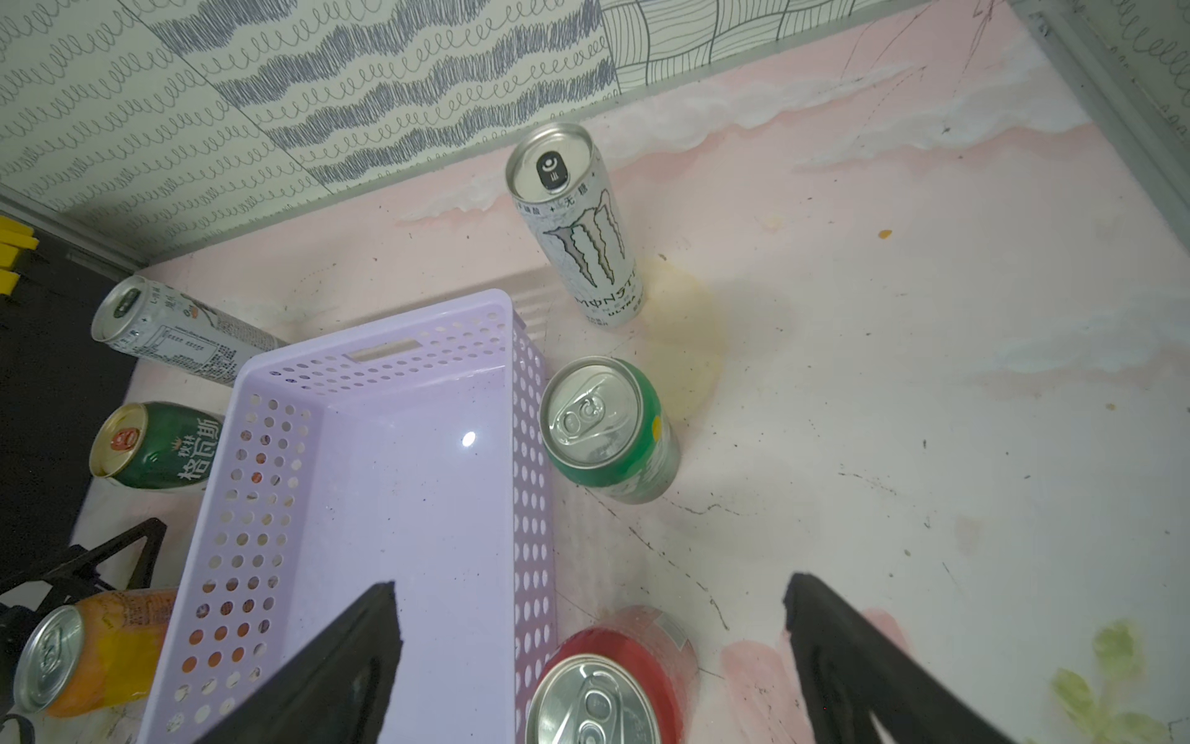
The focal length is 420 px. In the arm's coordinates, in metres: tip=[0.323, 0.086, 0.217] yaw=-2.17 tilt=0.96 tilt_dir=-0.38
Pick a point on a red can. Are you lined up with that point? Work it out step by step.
Red can: at (617, 690)
Going straight down, the gripper lands at: (682, 593)
Gap right in the picture ~ -0.017 m
Gap up in the picture ~ -0.031 m
Picture right, in the arm's axes = (cos(yaw), sin(yaw)) = (cos(-2.17), sin(-2.17)) = (-0.564, -0.826)
Picture up, in the arm's axes = (-sin(yaw), cos(yaw)) = (0.826, -0.564)
Move = gap right * picture right + gap up * picture up = -0.017 * (-0.564, -0.826) + (-0.031) * (0.826, -0.564) = (-0.016, 0.032) m
Goal = tip + move = (0.323, 0.086) + (-0.016, 0.032) = (0.307, 0.118) m
Length of the move = sqrt((-0.016)**2 + 0.032**2) = 0.036 m
Lined up (within 0.02 m)? 0.036 >= 0.02, so no
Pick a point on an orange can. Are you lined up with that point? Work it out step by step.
Orange can: at (109, 664)
Going straight down, the gripper lands at: (682, 593)
Gap right in the picture ~ -0.365 m
Gap up in the picture ~ -0.043 m
Picture right, in the arm's axes = (cos(yaw), sin(yaw)) = (cos(-2.17), sin(-2.17)) = (-0.564, -0.826)
Picture up, in the arm's axes = (-sin(yaw), cos(yaw)) = (0.826, -0.564)
Move = gap right * picture right + gap up * picture up = -0.365 * (-0.564, -0.826) + (-0.043) * (0.826, -0.564) = (0.170, 0.326) m
Goal = tip + move = (0.323, 0.086) + (0.170, 0.326) = (0.493, 0.412) m
Length of the move = sqrt(0.170**2 + 0.326**2) = 0.368 m
Lined up (within 0.02 m)? 0.368 >= 0.02, so no
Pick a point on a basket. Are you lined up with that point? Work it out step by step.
Basket: at (378, 473)
Going straight down, the gripper lands at: (682, 593)
Gap right in the picture ~ -0.258 m
Gap up in the picture ~ 0.085 m
Picture right, in the arm's axes = (cos(yaw), sin(yaw)) = (cos(-2.17), sin(-2.17)) = (-0.564, -0.826)
Picture up, in the arm's axes = (-sin(yaw), cos(yaw)) = (0.826, -0.564)
Move = gap right * picture right + gap up * picture up = -0.258 * (-0.564, -0.826) + 0.085 * (0.826, -0.564) = (0.216, 0.165) m
Goal = tip + move = (0.323, 0.086) + (0.216, 0.165) = (0.539, 0.251) m
Length of the move = sqrt(0.216**2 + 0.165**2) = 0.272 m
Lined up (within 0.02 m)? 0.272 >= 0.02, so no
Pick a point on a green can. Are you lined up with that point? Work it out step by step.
Green can: at (155, 442)
Going straight down, the gripper lands at: (682, 593)
Gap right in the picture ~ -0.374 m
Gap up in the picture ~ 0.090 m
Picture right, in the arm's axes = (cos(yaw), sin(yaw)) = (cos(-2.17), sin(-2.17)) = (-0.564, -0.826)
Picture up, in the arm's axes = (-sin(yaw), cos(yaw)) = (0.826, -0.564)
Move = gap right * picture right + gap up * picture up = -0.374 * (-0.564, -0.826) + 0.090 * (0.826, -0.564) = (0.285, 0.258) m
Goal = tip + move = (0.323, 0.086) + (0.285, 0.258) = (0.608, 0.344) m
Length of the move = sqrt(0.285**2 + 0.258**2) = 0.384 m
Lined up (within 0.02 m)? 0.384 >= 0.02, so no
